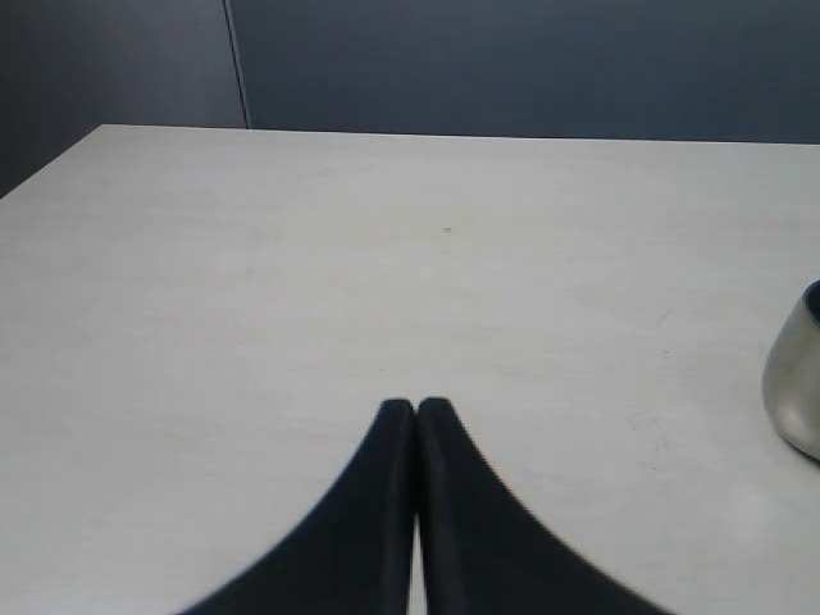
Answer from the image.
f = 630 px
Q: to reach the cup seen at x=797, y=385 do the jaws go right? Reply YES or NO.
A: YES
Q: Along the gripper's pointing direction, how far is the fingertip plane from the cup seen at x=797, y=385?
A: 0.189 m
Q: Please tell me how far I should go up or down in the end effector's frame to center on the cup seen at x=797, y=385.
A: down: 0.095 m
